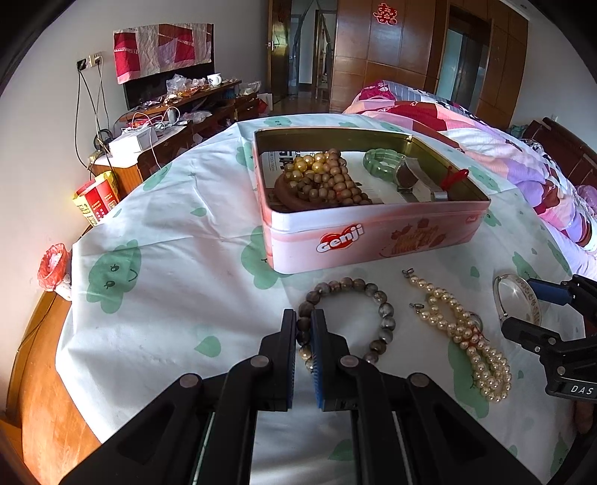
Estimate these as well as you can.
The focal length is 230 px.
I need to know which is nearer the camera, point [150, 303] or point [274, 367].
point [274, 367]
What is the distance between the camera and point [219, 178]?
209 mm
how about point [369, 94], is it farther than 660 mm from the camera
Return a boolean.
true
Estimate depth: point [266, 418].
83 mm
